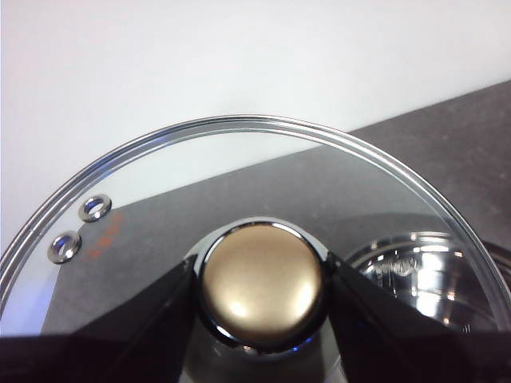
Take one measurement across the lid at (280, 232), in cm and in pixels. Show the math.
True size: about 23.4 cm
Edge pixels: (19, 232), (473, 232)
Size in the image = 473 - 19 = 454 px
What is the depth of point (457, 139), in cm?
74.7
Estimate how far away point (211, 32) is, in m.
0.669
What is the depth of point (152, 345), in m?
0.086
